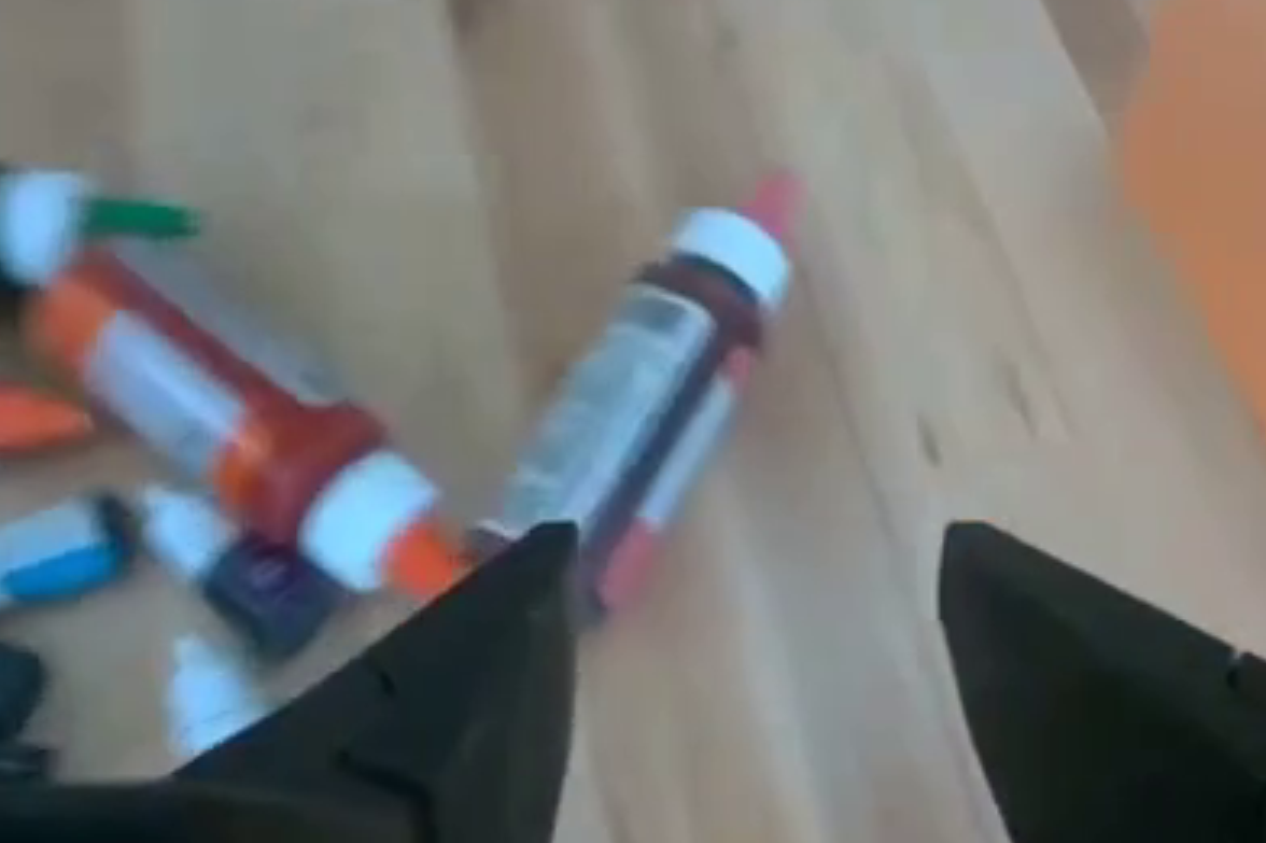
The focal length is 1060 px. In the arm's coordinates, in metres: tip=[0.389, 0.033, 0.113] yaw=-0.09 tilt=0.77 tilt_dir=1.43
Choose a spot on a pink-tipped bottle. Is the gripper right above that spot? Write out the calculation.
Pink-tipped bottle: pixel (657, 402)
Going straight down, the gripper lands at: (684, 705)
Error right in the image ≈ -0.007 m
Error up in the image ≈ 0.058 m
Image right, in the arm's axes = (cos(yaw), sin(yaw)) = (cos(-0.09), sin(-0.09)) = (0.996, -0.090)
Image up, in the arm's axes = (-sin(yaw), cos(yaw)) = (0.090, 0.996)
Move = error right × image right + error up × image up = -0.007 × (0.996, -0.090) + 0.058 × (0.090, 0.996) = (-0.002, 0.058) m
Target = tip + move = (0.389, 0.033) + (-0.002, 0.058) = (0.387, 0.091) m
Length of the move = √((-0.002)² + 0.058²) = 0.058 m
Lined up (within 0.02 m)? 0.058 ≥ 0.02, so no
